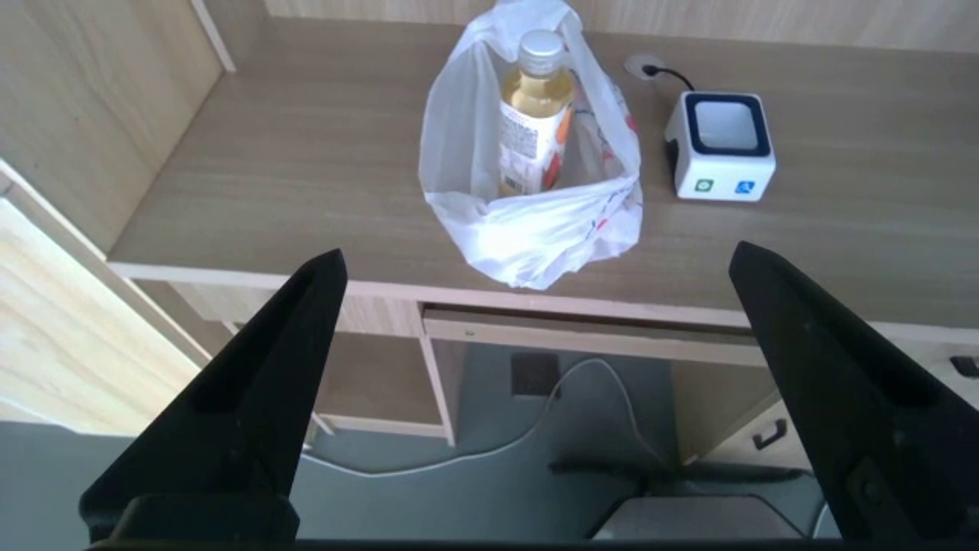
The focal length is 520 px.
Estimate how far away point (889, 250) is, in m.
0.519
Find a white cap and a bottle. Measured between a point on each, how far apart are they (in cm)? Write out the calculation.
White cap: at (542, 45), depth ≈ 42.0 cm
Bottle: at (539, 84), depth ≈ 43.7 cm
Gap across the image ≈ 2.6 cm
Depth gap = 43.7 - 42.0 = 1.7 cm
Straight-line distance = √(gap across the image² + depth gap²) = √(2.6² + 1.7²) = 3.1 cm
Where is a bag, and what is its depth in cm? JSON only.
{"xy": [528, 238], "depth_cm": 43.7}
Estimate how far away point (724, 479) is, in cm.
103.9
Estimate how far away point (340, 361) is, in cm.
106.4
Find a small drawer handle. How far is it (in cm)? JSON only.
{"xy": [762, 443], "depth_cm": 79.5}
